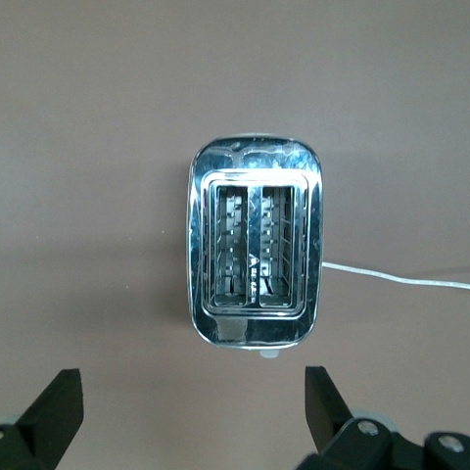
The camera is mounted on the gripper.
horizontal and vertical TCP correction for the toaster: right: 6 cm; up: 1 cm
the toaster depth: 43 cm
